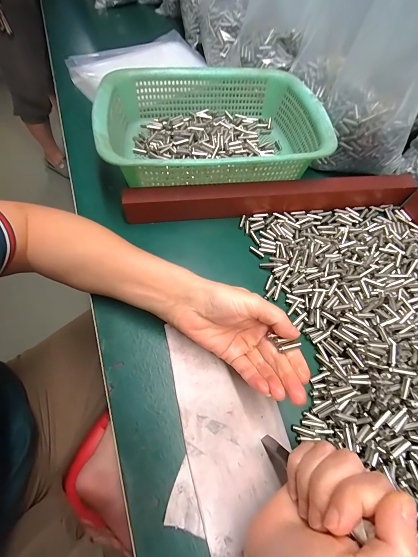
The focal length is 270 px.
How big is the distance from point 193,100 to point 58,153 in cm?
123.6

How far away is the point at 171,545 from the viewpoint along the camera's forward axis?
203 mm

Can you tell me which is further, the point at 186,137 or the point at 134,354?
the point at 186,137

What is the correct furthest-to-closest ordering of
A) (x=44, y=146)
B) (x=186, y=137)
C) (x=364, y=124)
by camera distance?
(x=44, y=146)
(x=186, y=137)
(x=364, y=124)

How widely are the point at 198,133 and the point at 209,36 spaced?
27.4cm

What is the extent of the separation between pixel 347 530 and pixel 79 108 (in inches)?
24.29

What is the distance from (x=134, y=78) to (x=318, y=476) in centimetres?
50.7

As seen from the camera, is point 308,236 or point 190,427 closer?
point 190,427

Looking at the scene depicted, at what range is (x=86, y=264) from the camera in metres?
0.252

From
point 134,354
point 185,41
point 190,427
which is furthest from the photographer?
point 185,41

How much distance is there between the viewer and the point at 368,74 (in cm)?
38.0

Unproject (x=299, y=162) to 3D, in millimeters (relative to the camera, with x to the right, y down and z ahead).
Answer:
(114, -146, 328)

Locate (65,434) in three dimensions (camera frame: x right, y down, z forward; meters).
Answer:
(-0.220, 0.240, 0.418)

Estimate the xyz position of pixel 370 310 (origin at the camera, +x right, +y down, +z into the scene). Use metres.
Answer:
(0.168, 0.033, 0.275)

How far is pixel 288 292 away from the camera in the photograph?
0.996 feet

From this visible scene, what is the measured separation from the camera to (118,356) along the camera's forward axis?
0.264m

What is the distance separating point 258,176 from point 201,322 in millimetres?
211

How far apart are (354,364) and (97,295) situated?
269 mm

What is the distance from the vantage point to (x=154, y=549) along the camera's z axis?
7.95 inches

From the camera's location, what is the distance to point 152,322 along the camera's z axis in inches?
11.11

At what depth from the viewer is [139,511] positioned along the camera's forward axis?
0.210 meters

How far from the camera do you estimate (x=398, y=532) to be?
127 millimetres
